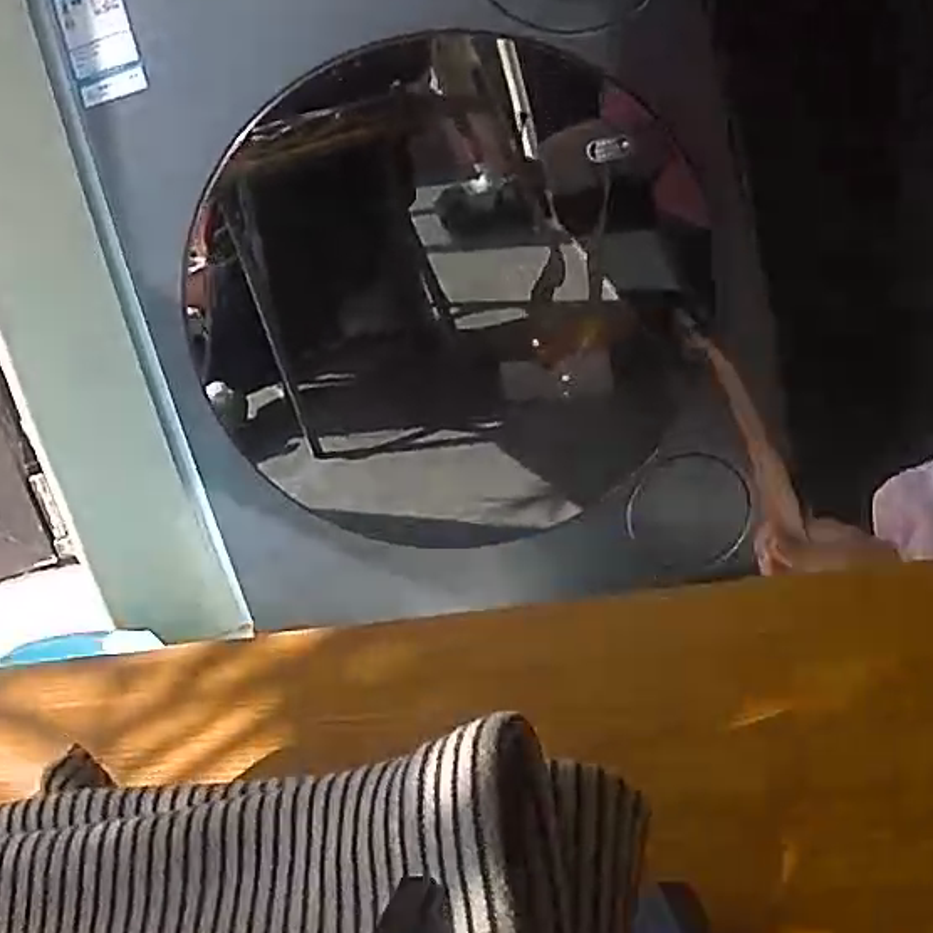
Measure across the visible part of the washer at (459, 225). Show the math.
Real size ~ 59.9 cm
Endpoints: (132, 293), (734, 169)
Size in pixels = sqrt((734 - 132)**2 + (293 - 169)**2) = 615 px
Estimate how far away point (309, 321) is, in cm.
118.5
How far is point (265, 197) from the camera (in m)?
1.116
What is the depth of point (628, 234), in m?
1.180
